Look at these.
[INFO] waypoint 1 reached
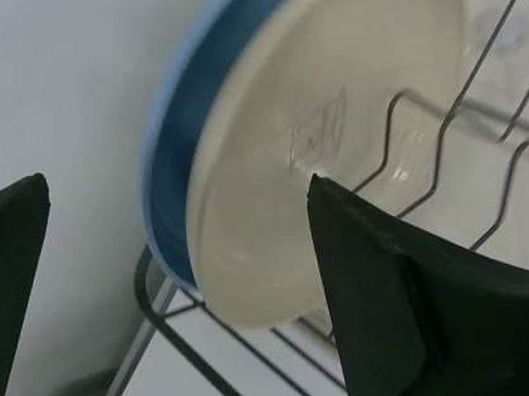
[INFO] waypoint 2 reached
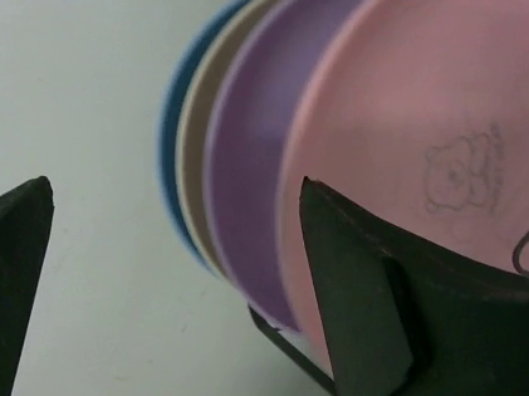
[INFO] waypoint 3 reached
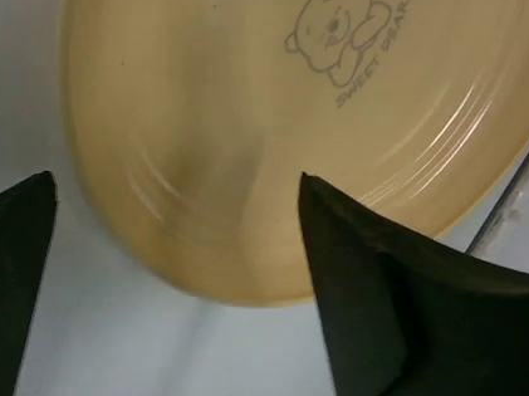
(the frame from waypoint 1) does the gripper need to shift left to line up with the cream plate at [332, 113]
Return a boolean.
false
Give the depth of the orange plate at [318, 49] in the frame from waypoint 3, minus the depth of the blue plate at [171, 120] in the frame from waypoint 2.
-8.8 cm
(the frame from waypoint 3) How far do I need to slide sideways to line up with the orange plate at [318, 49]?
right: 4.9 cm
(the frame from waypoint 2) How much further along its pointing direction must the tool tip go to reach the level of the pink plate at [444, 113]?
4.2 cm
